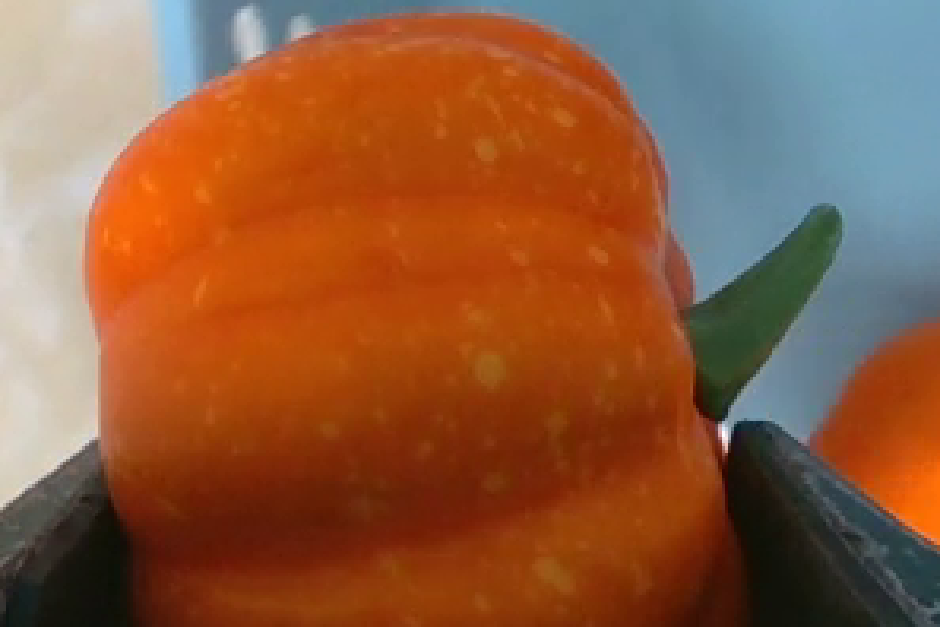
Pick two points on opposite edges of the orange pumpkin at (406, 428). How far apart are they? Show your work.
Physical size ≈ 5.4 cm
Opposite edges: (104, 364), (720, 495)
Size in the image = √((720 - 104)² + (495 - 364)²) = 630 px
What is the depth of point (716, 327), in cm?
14.4
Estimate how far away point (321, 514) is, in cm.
10.4
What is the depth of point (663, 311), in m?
0.12
